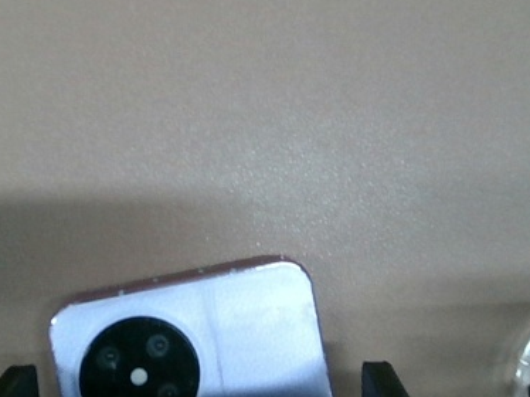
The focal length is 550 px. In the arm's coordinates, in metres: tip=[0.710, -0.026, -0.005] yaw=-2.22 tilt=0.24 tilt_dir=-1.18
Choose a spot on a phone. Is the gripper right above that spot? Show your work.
Phone: at (192, 392)
Going straight down, the gripper lands at: (200, 373)
Error right in the image ≈ -0.002 m
Error up in the image ≈ -0.002 m
Image right, in the arm's axes = (cos(yaw), sin(yaw)) = (cos(-2.22), sin(-2.22)) = (-0.605, -0.797)
Image up, in the arm's axes = (-sin(yaw), cos(yaw)) = (0.797, -0.605)
Move = error right × image right + error up × image up = -0.002 × (-0.605, -0.797) + (-0.002) × (0.797, -0.605) = (0.000, 0.003) m
Goal = tip + move = (0.710, -0.026) + (0.000, 0.003) = (0.710, -0.023) m
Distance to move = √(0.000² + 0.003²) = 0.003 m
Lined up (within 0.02 m)? 0.003 < 0.02, so yes
